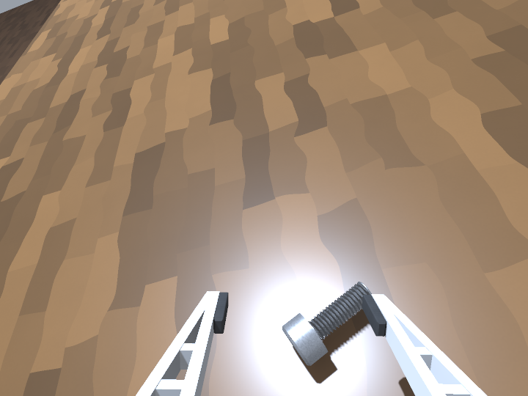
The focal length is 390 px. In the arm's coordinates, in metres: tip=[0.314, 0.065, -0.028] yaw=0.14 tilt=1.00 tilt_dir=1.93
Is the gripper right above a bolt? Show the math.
Bolt: at (323, 324)
Where the gripper would land if lowered straight down: (311, 329)
Error right in the picture ≈ 0.004 m
Error up in the picture ≈ 0.004 m
Picture right, in the arm's axes = (cos(yaw), sin(yaw)) = (cos(0.14), sin(0.14)) = (0.990, 0.140)
Picture up, in the arm's axes = (-sin(yaw), cos(yaw)) = (-0.140, 0.990)
Move = error right * picture right + error up * picture up = 0.004 * (0.990, 0.140) + 0.004 * (-0.140, 0.990) = (0.003, 0.005) m
New position = tip + move = (0.314, 0.065) + (0.003, 0.005) = (0.317, 0.070) m
Distance to move = sqrt(0.003^2 + 0.005^2) = 0.006 m
Lined up (within 0.02 m)? 0.006 < 0.02, so yes
